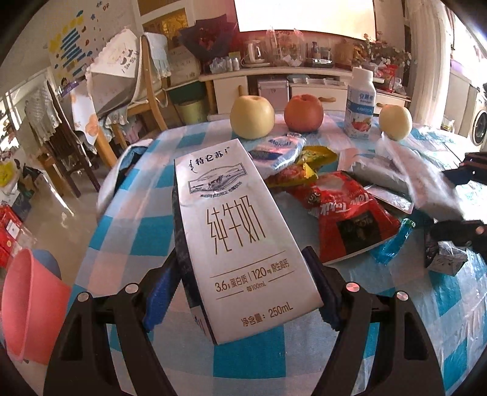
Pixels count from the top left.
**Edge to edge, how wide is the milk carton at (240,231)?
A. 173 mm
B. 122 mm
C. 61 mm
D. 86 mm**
C

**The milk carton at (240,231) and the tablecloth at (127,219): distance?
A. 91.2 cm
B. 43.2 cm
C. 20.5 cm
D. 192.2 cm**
C

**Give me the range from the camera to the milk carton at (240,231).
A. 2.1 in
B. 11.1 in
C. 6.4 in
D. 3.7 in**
D

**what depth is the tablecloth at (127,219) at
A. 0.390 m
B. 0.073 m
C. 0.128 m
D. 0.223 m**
D

